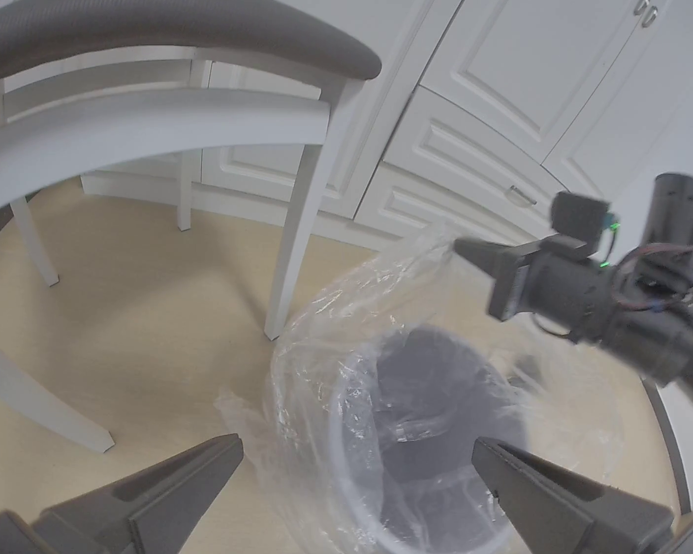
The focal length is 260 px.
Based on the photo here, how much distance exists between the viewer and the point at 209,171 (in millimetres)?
563

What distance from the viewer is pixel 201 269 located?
1.677 ft

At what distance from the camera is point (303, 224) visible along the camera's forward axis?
0.972ft

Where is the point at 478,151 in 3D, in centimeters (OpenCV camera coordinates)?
(30.8, -30.7, 54.3)

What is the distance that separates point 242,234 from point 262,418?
0.452m

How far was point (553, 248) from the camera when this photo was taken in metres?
0.144

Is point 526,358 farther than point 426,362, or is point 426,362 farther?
point 526,358

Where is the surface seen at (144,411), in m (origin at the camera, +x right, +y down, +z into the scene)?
(-0.306, 0.188, 0.287)

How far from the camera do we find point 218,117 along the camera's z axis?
0.471 ft

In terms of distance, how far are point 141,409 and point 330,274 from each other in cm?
48.7

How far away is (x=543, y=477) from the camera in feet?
0.147

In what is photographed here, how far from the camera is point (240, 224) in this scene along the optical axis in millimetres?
660

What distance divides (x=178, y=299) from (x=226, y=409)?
9.28 inches

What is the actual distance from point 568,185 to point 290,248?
81.5cm

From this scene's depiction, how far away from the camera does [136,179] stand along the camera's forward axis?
550mm

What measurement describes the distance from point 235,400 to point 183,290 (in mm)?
250

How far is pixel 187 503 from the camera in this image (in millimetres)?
49

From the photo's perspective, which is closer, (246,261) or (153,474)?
(153,474)

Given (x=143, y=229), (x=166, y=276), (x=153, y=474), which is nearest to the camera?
(x=153, y=474)

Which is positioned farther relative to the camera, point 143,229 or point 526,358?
point 526,358

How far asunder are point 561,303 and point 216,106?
258 millimetres

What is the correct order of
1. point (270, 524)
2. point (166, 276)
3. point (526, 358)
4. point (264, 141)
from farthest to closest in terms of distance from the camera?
1. point (526, 358)
2. point (166, 276)
3. point (270, 524)
4. point (264, 141)

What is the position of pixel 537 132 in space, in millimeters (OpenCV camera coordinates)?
(464, -379, 504)
